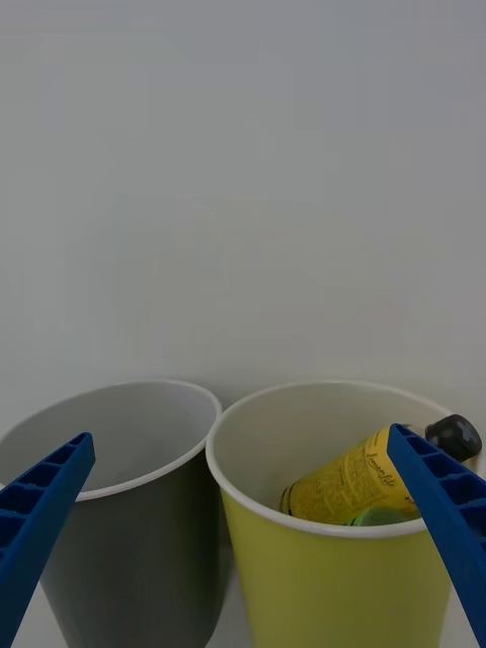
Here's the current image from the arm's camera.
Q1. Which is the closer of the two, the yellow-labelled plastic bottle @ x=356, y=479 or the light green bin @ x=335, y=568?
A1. light green bin

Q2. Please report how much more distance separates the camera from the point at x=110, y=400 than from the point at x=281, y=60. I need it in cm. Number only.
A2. 8.3

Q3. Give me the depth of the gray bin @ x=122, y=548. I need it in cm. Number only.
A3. 30.2

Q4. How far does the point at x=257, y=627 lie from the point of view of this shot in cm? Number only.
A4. 32.3

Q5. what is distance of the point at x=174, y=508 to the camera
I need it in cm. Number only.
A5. 31.4

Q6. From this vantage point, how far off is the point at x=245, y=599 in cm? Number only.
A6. 33.0

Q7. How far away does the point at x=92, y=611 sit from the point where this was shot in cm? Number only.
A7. 32.3

